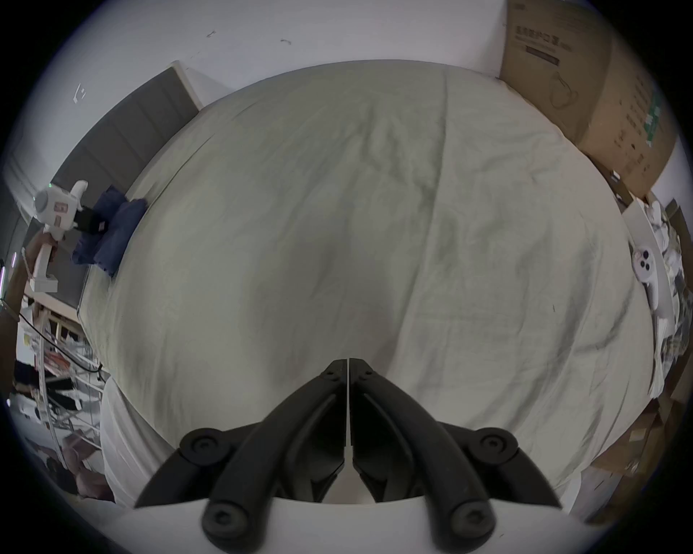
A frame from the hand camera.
distance camera to the spot at pixel 406,190:
17.8 cm
camera-to-spot at pixel 484,207 distance:
16.1 cm
distance camera to the spot at pixel 527,284:
12.8 cm
depth reading for the spot at pixel 273,326:
15.0 cm
